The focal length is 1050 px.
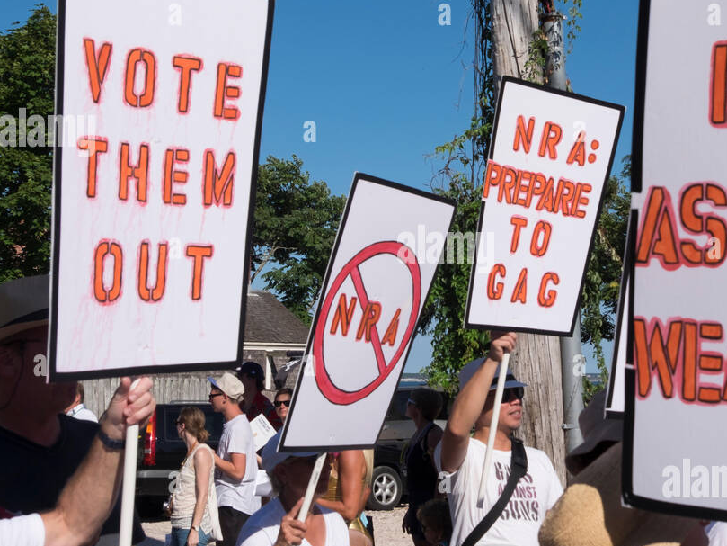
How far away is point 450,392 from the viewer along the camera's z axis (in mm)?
8377

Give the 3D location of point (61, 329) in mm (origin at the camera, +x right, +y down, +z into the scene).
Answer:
(-699, 132, 2502)

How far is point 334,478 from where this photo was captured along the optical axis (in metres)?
5.63

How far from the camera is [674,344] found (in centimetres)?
214

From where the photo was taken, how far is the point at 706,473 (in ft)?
6.76

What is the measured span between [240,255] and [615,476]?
123 cm

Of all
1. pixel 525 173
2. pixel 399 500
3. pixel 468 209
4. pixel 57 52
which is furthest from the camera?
pixel 399 500

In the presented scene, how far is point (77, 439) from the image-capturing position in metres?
2.93

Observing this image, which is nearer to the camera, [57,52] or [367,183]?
[57,52]

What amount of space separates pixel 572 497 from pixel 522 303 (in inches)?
95.5

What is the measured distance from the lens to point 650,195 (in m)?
2.16

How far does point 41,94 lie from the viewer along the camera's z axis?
34381 millimetres

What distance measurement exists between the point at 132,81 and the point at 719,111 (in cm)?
142

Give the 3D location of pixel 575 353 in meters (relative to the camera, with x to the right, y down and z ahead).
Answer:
(1.39, 0.53, 6.81)

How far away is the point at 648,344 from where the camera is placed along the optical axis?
84.8 inches

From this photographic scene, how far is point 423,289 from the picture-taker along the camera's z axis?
13.5 feet

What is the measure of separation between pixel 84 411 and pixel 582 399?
11.0ft

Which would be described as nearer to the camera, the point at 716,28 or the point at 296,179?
the point at 716,28

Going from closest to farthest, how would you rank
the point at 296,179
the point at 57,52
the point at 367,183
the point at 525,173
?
1. the point at 57,52
2. the point at 367,183
3. the point at 525,173
4. the point at 296,179

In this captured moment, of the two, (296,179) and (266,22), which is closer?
(266,22)

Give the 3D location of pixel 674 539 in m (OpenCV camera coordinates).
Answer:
(0.65, 0.56, 2.15)

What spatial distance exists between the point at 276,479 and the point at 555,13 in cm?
434

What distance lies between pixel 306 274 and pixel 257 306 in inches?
424
